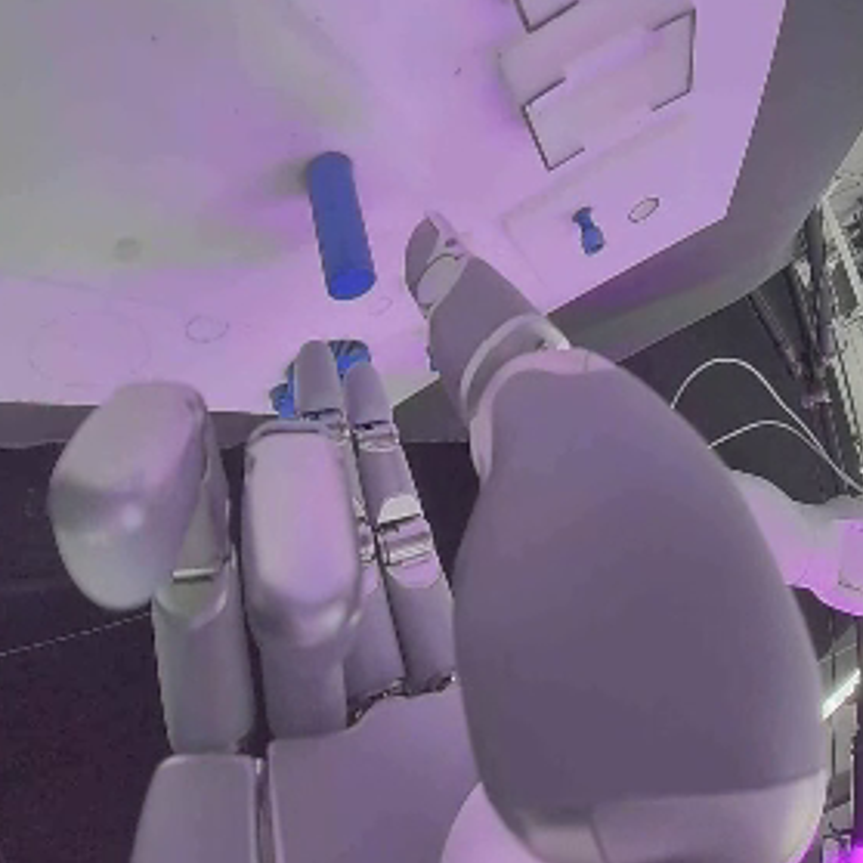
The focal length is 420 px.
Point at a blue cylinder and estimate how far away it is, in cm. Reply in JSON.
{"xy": [329, 177], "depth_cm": 12.1}
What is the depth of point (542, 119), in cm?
13.1
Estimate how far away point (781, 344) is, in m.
0.653
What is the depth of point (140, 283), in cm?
13.1
